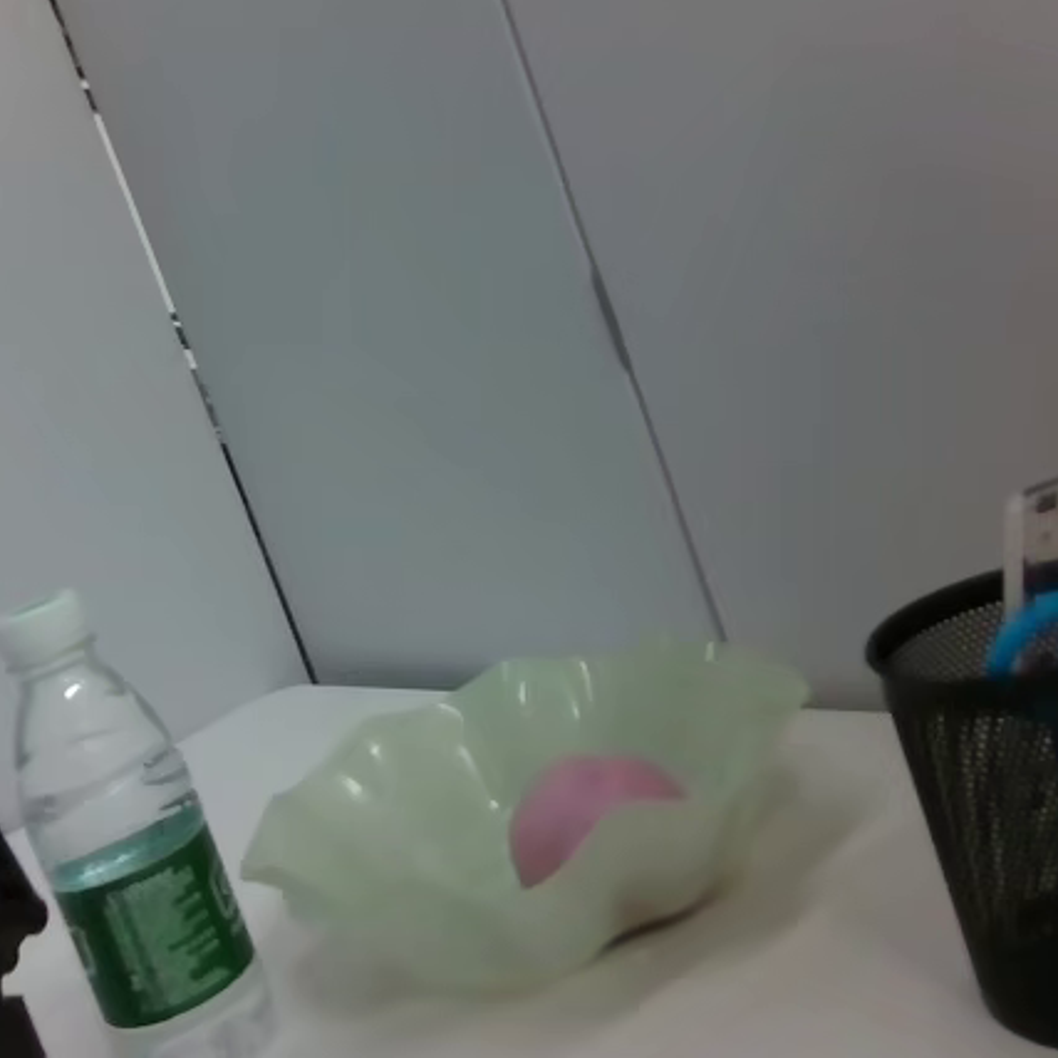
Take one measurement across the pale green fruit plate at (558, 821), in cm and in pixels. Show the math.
Physical size ≈ 19.0 cm
Edges: (301, 916), (796, 707)
Apparent size = √((796 - 301)² + (916 - 707)²) = 537 px
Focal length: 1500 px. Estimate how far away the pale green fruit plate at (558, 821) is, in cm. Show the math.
Distance from the camera = focal length · physical size / apparent size = 1500 · 19.0 / 537 = 53.1 cm
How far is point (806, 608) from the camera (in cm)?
64.7
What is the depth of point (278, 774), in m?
0.841
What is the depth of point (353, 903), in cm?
51.4
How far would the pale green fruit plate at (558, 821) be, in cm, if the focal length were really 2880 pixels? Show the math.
Distance from the camera = focal length · physical size / apparent size = 2880 · 19.0 / 537 = 101.9 cm
